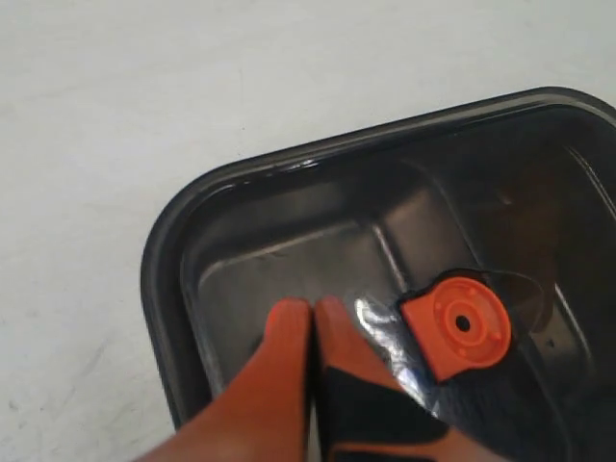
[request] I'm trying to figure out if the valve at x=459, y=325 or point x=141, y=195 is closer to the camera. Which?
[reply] the valve at x=459, y=325
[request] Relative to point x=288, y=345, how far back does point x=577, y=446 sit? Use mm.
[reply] 126 mm
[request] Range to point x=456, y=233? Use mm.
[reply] 220 mm
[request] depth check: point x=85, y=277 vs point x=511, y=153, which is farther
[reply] point x=511, y=153
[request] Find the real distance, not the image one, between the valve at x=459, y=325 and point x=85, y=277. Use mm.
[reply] 144 mm
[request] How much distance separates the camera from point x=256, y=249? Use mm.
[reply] 214 mm
